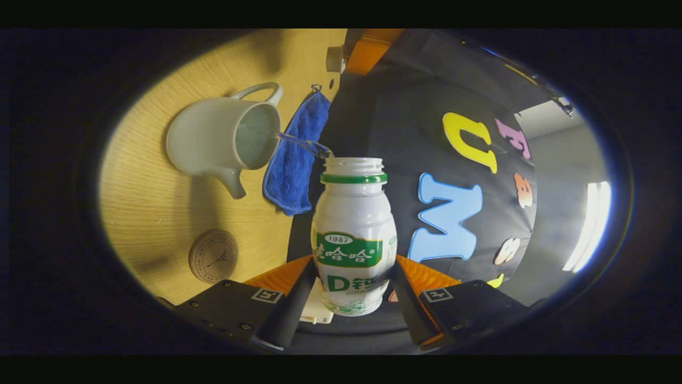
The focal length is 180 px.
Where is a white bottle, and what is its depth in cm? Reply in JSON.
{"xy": [354, 239], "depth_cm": 9.9}
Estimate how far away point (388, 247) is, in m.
0.11
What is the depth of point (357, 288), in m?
0.11
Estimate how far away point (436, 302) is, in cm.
6.5
